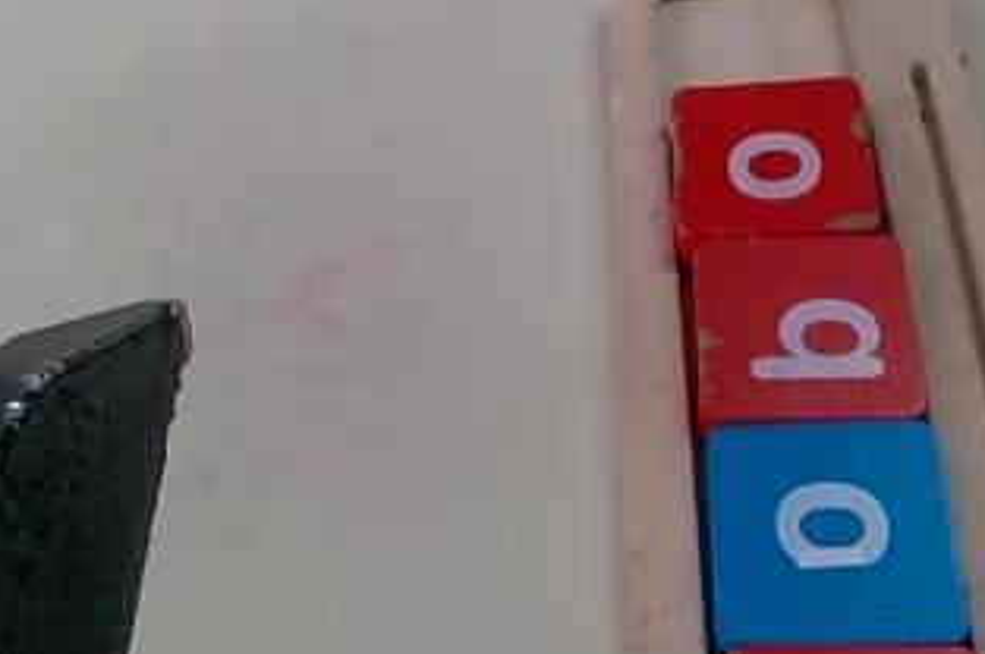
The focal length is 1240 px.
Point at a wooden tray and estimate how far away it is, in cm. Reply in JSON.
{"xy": [863, 11], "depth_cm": 21.4}
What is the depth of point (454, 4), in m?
0.239
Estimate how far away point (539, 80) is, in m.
0.225
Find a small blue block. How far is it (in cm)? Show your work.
Location: (829, 514)
Opposite edges: (709, 537), (952, 532)
Apparent span = √((952 - 709)² + (537 - 532)²) = 243 px
Physical span ≈ 3.0 cm
Distance = focal length × physical span / apparent span = 1240 × 3.0 / 243 = 15.3 cm
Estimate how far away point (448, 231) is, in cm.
20.8
